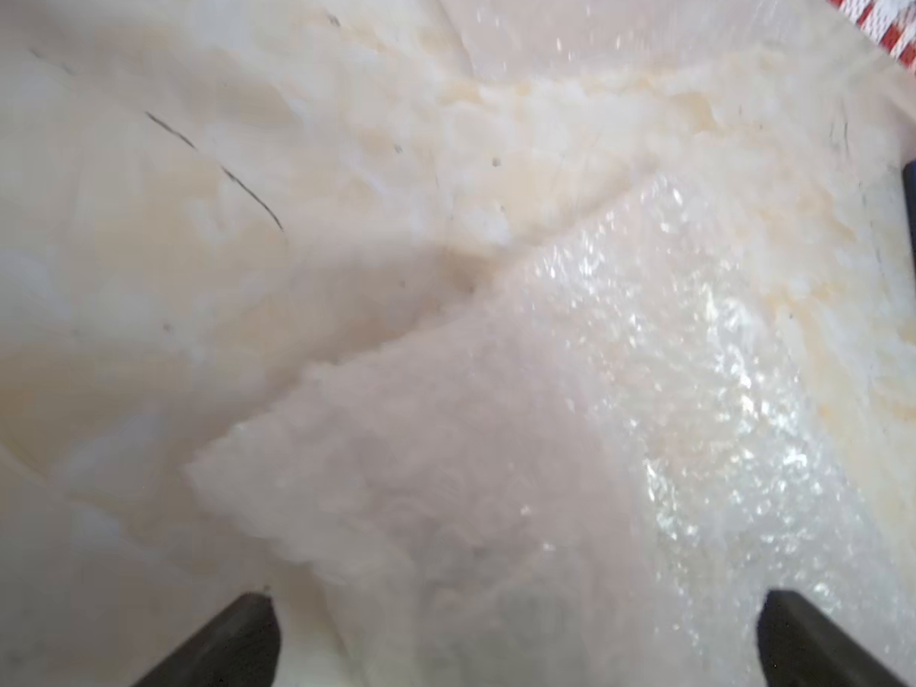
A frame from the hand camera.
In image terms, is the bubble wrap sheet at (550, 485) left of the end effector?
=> no
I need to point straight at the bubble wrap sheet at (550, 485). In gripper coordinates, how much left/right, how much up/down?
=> right: 1.3 cm, then down: 3.9 cm
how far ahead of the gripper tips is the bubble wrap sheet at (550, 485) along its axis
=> 7.5 cm
